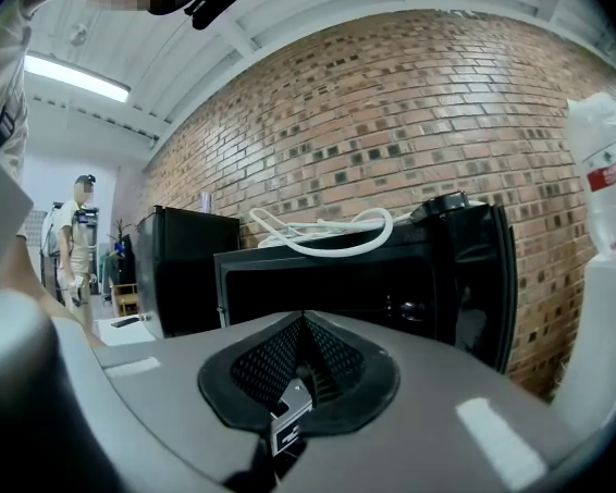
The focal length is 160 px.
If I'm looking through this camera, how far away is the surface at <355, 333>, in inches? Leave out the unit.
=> 3.2
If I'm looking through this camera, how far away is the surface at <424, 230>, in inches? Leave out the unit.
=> 5.5
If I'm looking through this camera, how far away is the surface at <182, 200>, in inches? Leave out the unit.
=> 40.9
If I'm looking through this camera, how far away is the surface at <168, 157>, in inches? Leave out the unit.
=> 49.0
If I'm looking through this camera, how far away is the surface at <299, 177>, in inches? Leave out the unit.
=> 25.2
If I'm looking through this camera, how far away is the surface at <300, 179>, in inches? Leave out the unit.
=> 25.1
